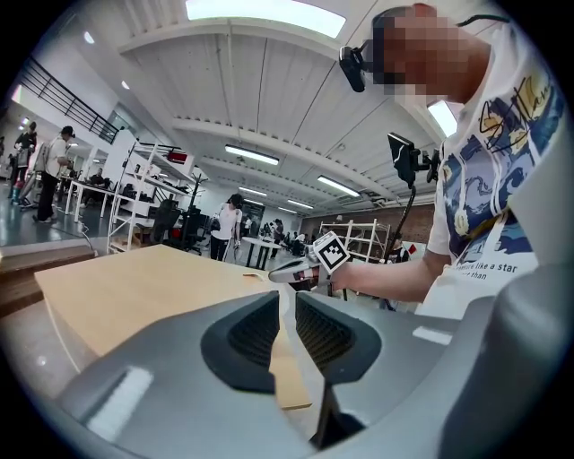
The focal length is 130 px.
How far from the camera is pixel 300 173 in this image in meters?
3.77

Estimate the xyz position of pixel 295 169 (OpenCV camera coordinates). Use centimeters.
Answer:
(26.4, -161.9, 360.7)

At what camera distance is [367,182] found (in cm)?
286.8

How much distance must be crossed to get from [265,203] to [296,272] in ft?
16.77

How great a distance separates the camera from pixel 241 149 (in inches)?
95.62

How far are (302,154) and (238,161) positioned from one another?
2281 millimetres

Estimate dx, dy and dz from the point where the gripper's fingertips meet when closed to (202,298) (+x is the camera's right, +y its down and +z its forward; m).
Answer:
(-0.392, 0.271, 0.412)

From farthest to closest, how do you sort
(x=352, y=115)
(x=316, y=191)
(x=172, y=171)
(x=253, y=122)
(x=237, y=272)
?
(x=316, y=191), (x=172, y=171), (x=253, y=122), (x=352, y=115), (x=237, y=272)

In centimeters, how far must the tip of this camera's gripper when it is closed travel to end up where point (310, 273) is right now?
20.4

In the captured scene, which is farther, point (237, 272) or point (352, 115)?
point (352, 115)

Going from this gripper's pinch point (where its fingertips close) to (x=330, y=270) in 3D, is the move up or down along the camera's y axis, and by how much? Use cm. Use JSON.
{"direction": "down", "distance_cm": 4.0}

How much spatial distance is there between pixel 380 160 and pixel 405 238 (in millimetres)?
1951

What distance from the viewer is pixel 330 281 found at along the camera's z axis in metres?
0.29

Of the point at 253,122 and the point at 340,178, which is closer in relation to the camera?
the point at 253,122

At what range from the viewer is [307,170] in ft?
11.41

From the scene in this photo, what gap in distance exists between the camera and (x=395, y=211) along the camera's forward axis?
3.06 m

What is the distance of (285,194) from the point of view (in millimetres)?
4981

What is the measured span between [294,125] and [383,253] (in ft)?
11.79

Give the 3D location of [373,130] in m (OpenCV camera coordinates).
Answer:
(1.288, -1.435, 1.531)

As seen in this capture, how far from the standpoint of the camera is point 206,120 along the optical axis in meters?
2.04

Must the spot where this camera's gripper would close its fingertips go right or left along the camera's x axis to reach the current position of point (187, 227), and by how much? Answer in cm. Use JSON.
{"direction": "left", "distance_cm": 181.6}

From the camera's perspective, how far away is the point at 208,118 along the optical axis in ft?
6.51

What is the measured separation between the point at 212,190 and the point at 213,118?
3.55 metres

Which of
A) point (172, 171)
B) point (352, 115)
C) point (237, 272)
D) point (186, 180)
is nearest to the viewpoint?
point (237, 272)

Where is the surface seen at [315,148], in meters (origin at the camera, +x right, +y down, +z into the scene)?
(0.581, -1.581, 2.437)

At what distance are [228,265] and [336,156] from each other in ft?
9.06

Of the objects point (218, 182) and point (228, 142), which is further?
point (218, 182)
